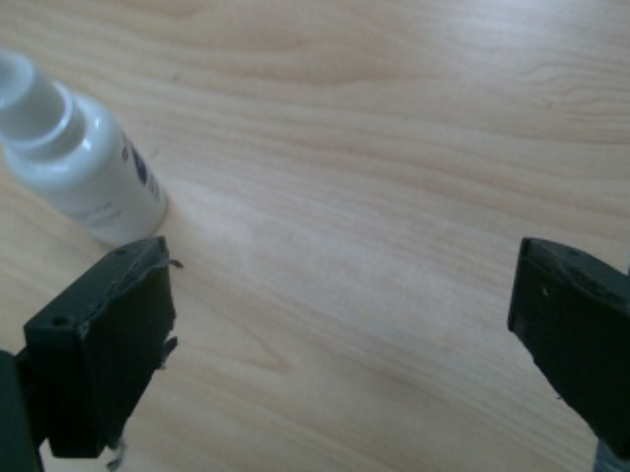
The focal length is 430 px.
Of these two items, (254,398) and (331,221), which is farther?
(331,221)

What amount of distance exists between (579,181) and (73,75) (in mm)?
212

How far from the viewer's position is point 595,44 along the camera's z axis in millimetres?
188

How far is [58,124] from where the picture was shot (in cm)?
10.2

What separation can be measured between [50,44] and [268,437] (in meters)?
0.189

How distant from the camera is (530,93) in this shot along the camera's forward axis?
0.179 metres

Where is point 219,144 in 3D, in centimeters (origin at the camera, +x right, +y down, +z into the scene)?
(-3.8, -3.6, 17.0)

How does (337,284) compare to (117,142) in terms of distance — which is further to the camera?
(337,284)

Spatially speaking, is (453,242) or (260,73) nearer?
(453,242)

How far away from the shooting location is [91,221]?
131 mm

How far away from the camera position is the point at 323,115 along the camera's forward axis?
175 millimetres

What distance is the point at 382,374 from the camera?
14.0 cm

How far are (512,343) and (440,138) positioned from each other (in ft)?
0.266

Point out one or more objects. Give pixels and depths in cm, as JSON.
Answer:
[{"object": "bottle", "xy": [67, 148], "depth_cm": 10.7}]

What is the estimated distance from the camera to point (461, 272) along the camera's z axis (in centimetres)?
15.2

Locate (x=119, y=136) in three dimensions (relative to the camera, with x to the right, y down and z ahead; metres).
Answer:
(-0.056, -0.028, 0.120)

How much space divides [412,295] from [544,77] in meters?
0.113

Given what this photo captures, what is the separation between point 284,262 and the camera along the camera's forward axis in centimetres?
15.3
